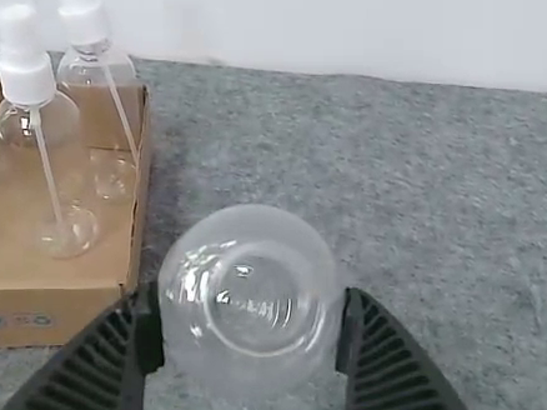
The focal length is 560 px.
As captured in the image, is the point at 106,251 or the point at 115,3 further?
the point at 115,3

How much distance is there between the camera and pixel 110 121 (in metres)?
0.343

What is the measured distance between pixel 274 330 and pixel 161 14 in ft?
1.220

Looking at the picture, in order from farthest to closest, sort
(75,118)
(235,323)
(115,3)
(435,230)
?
(115,3) > (435,230) > (75,118) > (235,323)

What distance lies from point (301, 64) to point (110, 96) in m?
0.199

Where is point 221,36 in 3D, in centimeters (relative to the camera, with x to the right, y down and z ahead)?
(-4.2, -13.7, 45.3)

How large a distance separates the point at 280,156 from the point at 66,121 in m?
0.158

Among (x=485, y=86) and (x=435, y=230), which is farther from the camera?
(x=485, y=86)

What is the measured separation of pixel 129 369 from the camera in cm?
10.3

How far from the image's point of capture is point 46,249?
0.318m

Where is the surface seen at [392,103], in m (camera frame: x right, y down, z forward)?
(0.093, -0.080, 0.440)

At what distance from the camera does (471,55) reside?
1.489 ft

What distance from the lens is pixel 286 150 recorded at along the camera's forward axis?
0.395 metres

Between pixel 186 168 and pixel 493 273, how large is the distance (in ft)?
0.663

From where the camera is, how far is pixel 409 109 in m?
0.437

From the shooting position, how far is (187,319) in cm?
12.6

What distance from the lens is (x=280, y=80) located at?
453 mm

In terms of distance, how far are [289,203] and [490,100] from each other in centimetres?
20.3

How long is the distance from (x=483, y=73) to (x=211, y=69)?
0.223 m

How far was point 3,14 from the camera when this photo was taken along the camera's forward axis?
0.232 m

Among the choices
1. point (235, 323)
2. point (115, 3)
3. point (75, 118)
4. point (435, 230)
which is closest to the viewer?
point (235, 323)

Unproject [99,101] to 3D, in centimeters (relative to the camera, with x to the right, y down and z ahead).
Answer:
(-10.1, -6.0, 32.1)

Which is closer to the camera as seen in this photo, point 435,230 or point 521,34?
point 435,230
